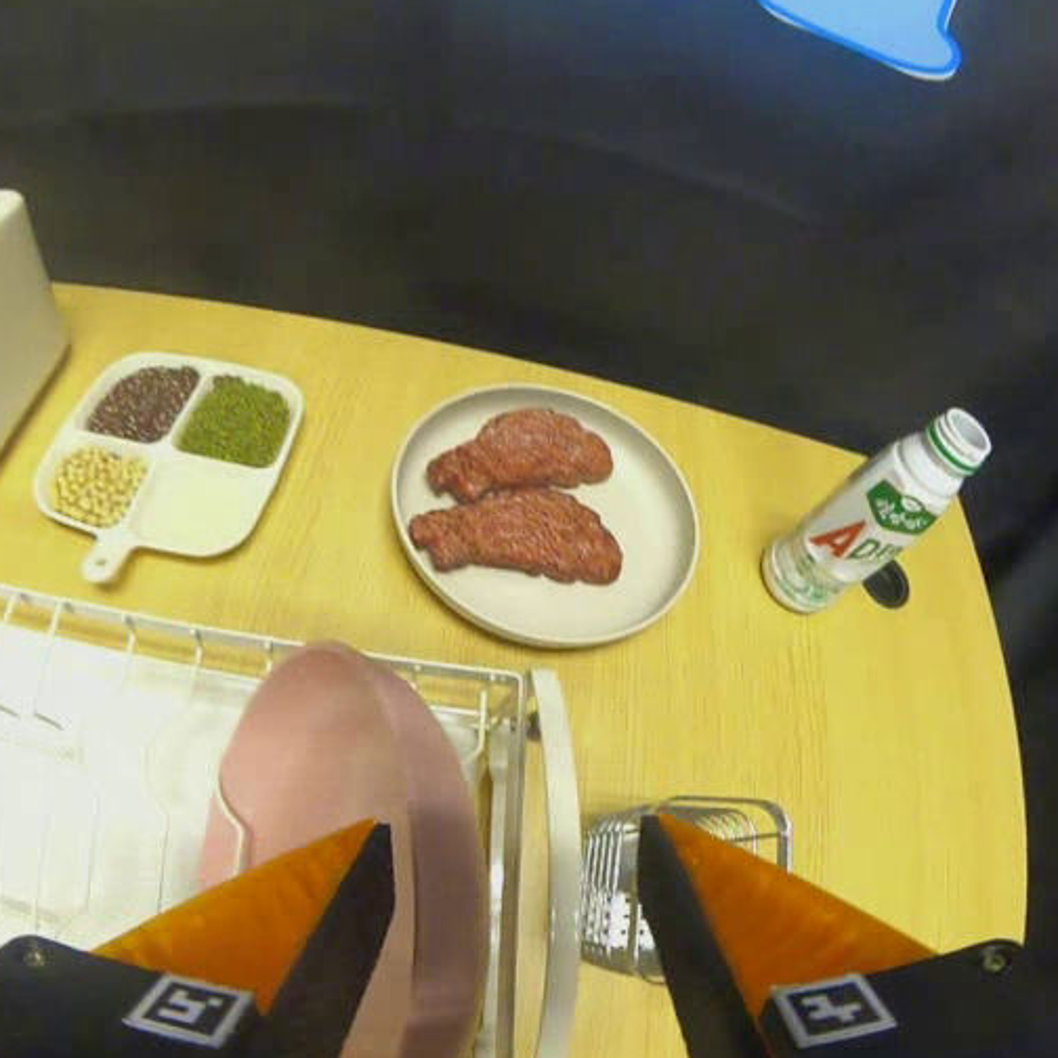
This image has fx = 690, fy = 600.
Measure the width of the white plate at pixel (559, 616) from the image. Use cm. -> 20 cm, roughly.
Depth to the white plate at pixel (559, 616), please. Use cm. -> About 39 cm from the camera.
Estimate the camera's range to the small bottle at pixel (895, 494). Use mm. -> Roughly 339 mm.
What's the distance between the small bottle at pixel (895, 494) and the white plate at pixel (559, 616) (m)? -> Close to 0.21 m.
